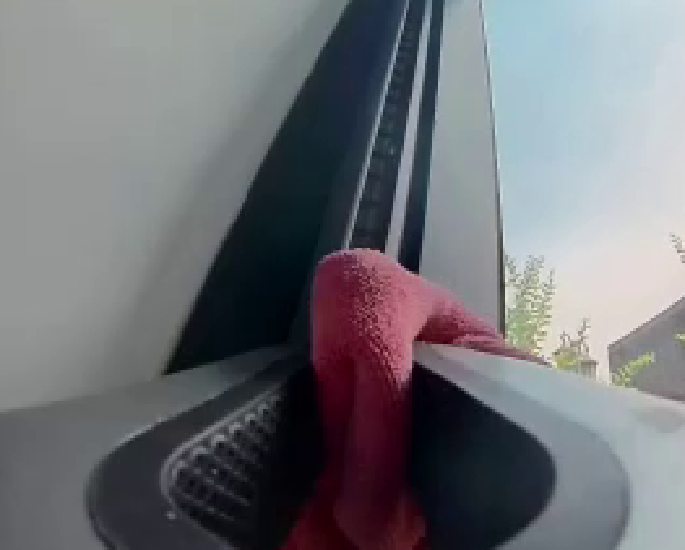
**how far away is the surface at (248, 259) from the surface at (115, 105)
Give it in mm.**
95 millimetres

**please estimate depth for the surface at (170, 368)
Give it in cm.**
14.4 centimetres

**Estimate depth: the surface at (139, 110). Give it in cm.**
16.2 centimetres

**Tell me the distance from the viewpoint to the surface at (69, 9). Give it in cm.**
14.9 centimetres

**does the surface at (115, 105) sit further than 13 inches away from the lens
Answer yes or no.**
no

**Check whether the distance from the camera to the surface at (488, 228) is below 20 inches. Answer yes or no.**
yes

